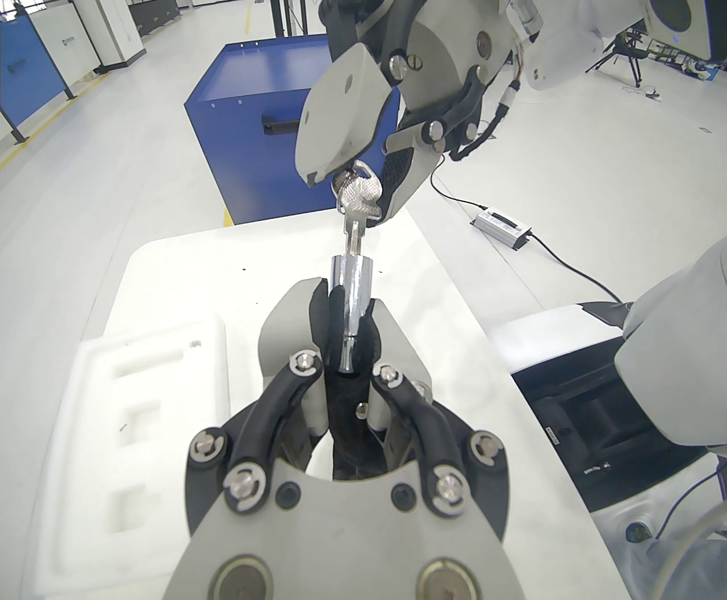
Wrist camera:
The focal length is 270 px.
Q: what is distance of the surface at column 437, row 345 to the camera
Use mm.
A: 405 mm
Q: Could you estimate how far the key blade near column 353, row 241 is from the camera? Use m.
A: 0.127 m
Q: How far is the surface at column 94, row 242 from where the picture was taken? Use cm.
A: 151.1 cm
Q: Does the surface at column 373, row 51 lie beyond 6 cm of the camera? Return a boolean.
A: true
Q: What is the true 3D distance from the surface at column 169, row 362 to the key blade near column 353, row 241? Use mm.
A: 366 mm
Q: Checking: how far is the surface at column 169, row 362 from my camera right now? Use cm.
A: 37.0 cm
